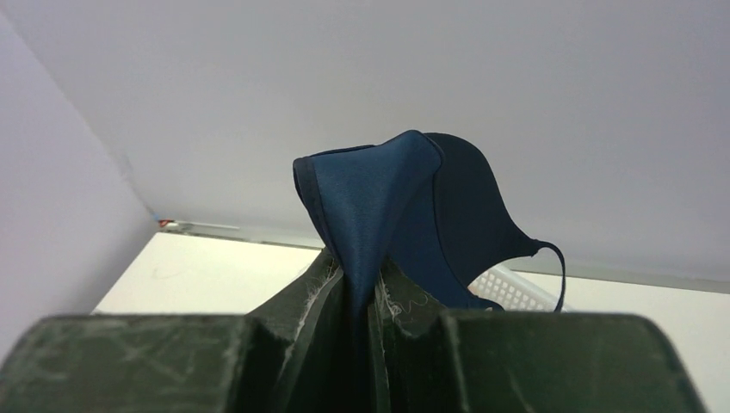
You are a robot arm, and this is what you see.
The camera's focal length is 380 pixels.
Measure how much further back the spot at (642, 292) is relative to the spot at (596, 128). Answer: 12.8cm
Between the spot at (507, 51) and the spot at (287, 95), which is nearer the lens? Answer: the spot at (507, 51)
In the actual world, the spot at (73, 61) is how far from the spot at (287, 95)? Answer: 36.7cm
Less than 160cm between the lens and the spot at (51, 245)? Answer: yes
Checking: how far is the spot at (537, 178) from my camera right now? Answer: 53.0cm
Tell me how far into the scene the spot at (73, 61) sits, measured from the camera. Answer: 59.0cm
